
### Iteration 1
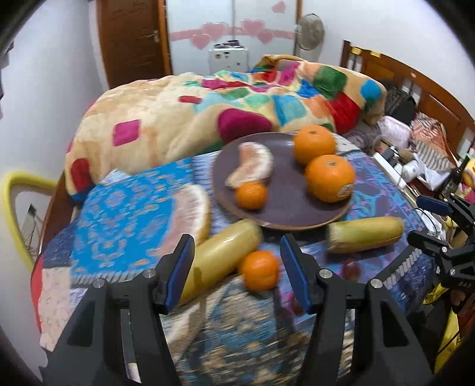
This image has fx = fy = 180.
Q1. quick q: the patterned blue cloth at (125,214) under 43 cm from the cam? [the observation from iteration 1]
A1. Yes.


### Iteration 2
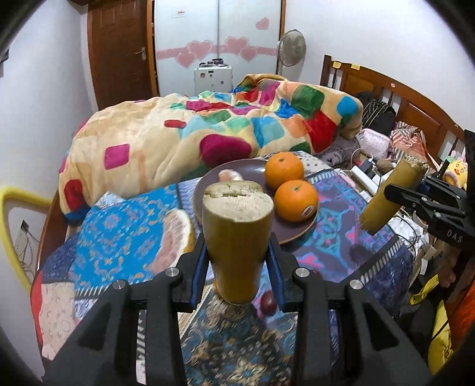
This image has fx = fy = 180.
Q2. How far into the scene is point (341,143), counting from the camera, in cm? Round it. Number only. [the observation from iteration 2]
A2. 69

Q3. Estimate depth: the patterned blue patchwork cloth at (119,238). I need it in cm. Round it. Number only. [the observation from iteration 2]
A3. 23


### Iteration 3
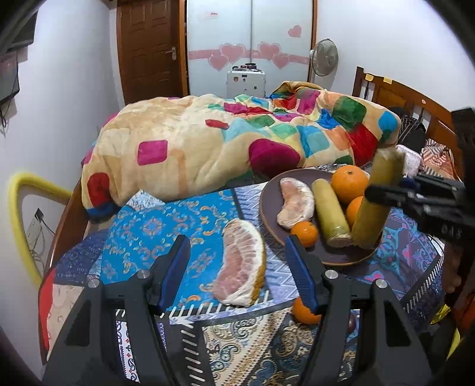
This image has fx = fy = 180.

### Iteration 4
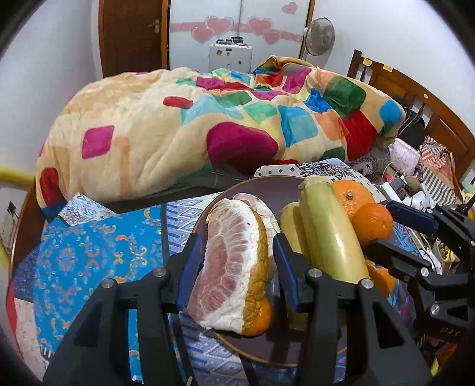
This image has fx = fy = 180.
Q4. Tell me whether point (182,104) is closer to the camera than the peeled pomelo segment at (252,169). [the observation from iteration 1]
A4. No.

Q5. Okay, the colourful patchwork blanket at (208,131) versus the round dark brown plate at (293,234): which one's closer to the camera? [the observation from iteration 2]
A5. round dark brown plate

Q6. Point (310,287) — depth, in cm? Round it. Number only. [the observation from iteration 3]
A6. 7

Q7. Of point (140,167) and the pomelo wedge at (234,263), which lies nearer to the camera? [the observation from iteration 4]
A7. pomelo wedge at (234,263)

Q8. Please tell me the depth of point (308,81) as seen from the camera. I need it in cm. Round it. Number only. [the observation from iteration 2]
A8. 156

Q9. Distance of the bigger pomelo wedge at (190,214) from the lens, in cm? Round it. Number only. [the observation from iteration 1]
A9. 19

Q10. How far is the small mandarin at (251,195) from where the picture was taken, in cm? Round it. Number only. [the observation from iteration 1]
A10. 19

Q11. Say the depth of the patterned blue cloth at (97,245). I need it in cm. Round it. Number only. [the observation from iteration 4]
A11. 14

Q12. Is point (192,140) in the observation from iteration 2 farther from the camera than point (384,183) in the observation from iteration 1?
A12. Yes.

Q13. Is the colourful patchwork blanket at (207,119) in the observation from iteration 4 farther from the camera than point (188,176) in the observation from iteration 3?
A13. No.

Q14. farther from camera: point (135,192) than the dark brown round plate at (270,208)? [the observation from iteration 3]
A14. Yes.

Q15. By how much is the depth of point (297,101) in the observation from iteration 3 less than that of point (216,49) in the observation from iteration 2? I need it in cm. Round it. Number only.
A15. 63

